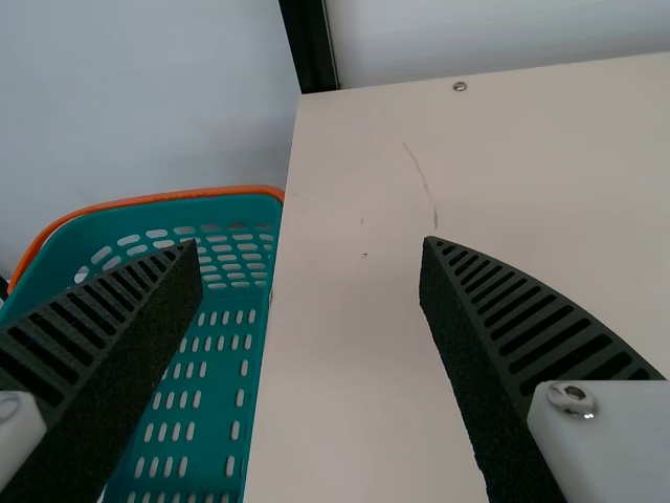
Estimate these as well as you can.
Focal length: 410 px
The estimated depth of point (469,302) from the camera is 100 mm.
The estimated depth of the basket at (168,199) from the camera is 460 mm.
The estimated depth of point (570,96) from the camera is 384 mm.
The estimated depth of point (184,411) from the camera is 498 mm.
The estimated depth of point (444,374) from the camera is 253 mm.
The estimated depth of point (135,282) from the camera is 101 mm.
